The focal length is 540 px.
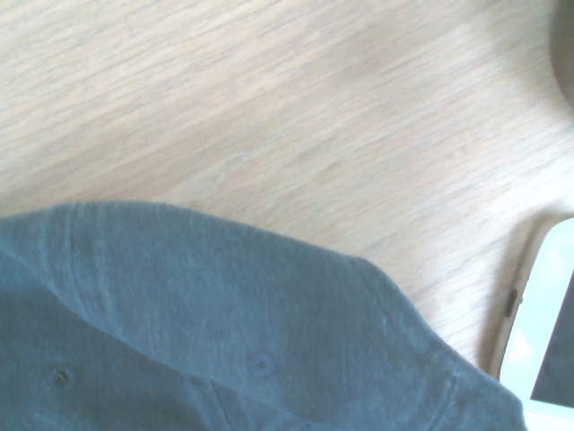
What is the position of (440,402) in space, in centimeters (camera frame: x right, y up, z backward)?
(3.7, -4.7, -13.3)

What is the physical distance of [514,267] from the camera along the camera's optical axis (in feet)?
0.589

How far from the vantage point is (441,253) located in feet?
0.582

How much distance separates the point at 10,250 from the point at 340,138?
0.097m

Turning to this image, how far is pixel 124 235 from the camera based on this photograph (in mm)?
134

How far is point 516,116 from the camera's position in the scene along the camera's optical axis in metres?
0.171

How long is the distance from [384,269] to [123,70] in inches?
4.01

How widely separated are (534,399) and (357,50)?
127 mm

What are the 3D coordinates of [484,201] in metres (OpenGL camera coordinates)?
(0.063, 0.003, -0.175)

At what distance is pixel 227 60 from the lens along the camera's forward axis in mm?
163

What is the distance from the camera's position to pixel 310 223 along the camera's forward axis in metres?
0.173

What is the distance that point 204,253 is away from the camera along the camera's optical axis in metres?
0.135

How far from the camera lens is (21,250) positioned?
134mm

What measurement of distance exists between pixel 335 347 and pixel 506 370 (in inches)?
3.03

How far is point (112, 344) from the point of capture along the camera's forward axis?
0.511ft

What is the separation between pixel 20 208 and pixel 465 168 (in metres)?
0.139

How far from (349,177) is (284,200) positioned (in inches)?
0.85

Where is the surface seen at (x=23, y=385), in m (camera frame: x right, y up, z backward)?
(-0.073, -0.048, -0.151)
